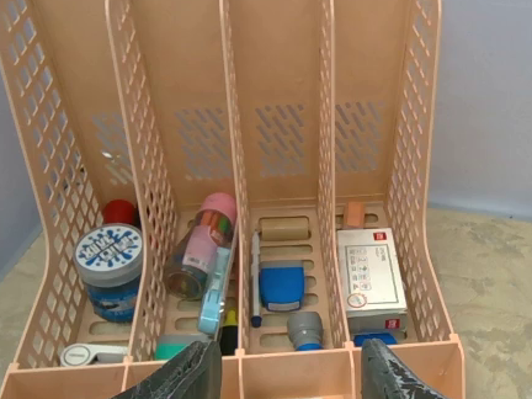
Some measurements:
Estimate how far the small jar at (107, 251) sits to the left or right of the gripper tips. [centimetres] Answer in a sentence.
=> For the fingers to line up with the small jar at (107, 251), the hand should shift 17.8 cm left.
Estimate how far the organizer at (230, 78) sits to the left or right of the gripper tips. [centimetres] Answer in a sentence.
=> For the fingers to line up with the organizer at (230, 78), the hand should shift 6.2 cm left.
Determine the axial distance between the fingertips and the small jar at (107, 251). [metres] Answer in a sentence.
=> The along-axis distance from the fingertips to the small jar at (107, 251) works out to 0.239 m.
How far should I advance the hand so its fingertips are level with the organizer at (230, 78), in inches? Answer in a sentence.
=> The along-axis distance from the fingertips to the organizer at (230, 78) works out to 12.5 in.
